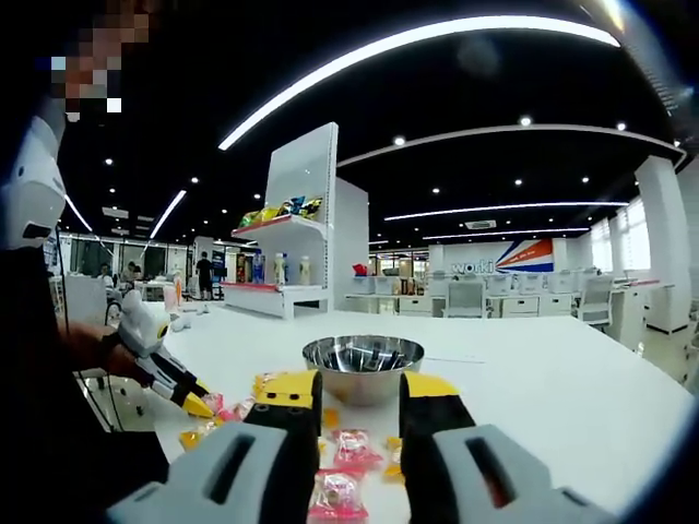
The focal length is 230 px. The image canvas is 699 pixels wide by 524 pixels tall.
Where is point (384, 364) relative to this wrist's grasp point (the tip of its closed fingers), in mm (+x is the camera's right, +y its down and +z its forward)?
(34, 123, 252)

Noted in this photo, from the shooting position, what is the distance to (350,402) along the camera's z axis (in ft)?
0.968

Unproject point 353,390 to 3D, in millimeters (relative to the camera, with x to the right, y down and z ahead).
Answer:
(-8, 170, 275)

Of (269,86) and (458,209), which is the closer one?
(269,86)

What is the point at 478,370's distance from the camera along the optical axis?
41.7 cm

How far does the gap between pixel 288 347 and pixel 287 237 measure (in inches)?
37.11

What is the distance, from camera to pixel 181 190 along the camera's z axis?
3482 mm

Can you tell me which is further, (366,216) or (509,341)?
(366,216)

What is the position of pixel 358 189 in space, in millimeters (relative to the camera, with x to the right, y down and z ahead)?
(-15, -1312, 3955)

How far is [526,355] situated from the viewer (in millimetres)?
441

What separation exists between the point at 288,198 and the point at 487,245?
19.579ft

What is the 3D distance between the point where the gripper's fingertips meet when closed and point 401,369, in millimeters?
176

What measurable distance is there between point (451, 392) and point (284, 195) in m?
1.768

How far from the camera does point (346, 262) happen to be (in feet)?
11.069

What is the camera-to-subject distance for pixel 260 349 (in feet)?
1.924

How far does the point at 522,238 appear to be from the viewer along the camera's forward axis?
5.243 m

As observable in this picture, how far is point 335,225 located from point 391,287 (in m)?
1.206

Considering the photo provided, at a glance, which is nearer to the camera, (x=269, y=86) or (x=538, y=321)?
(x=538, y=321)

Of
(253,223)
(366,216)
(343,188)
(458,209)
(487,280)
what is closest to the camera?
(253,223)

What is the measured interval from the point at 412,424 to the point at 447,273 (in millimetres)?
2431

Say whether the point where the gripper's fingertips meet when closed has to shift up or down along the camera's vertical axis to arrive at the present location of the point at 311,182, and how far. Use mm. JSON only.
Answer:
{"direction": "up", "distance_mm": 609}

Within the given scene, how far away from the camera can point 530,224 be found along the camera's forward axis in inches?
197.07

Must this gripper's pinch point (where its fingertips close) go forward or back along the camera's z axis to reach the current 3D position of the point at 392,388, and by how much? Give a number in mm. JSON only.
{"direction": "forward", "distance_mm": 155}

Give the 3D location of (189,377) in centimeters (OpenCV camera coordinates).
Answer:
(-27.2, 18.2, 25.9)

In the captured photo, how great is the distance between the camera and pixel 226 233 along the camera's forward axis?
5968mm

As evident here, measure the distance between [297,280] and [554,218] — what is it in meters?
6.709

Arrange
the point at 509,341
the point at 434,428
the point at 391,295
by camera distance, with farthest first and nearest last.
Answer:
the point at 391,295
the point at 509,341
the point at 434,428
